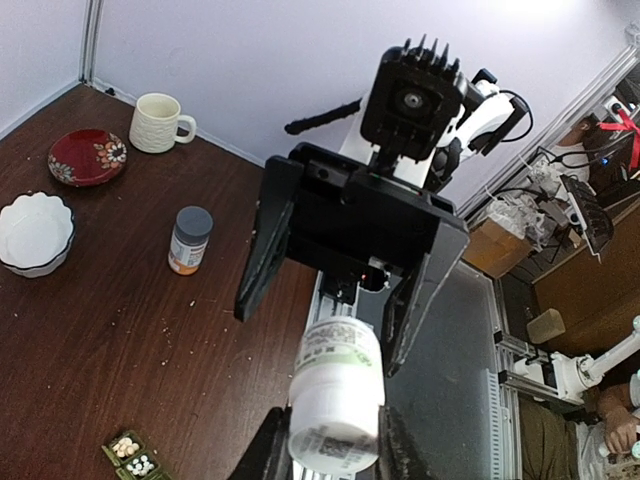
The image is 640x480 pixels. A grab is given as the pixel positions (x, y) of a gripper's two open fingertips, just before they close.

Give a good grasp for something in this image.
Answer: [[167, 227], [214, 240]]

